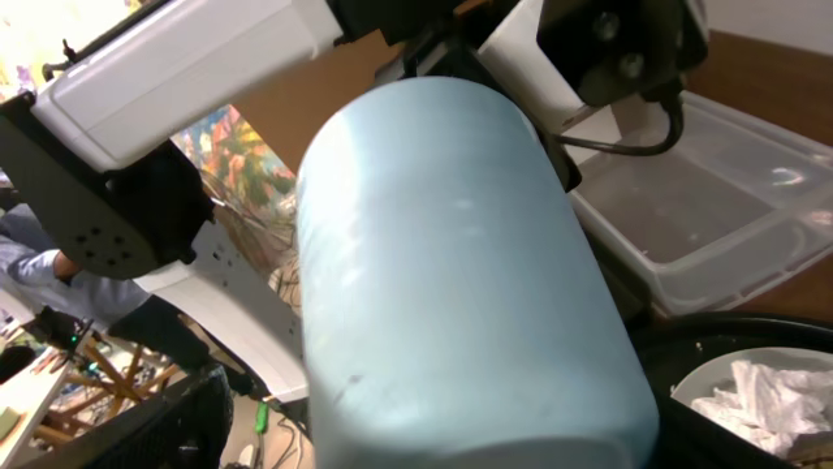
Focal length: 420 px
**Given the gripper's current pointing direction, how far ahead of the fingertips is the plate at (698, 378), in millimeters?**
around 220 mm

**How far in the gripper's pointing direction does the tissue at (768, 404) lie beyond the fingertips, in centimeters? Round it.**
around 17 cm

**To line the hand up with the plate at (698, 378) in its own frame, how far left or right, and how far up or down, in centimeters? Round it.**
right: 26 cm, down: 21 cm

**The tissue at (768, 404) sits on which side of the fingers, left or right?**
right

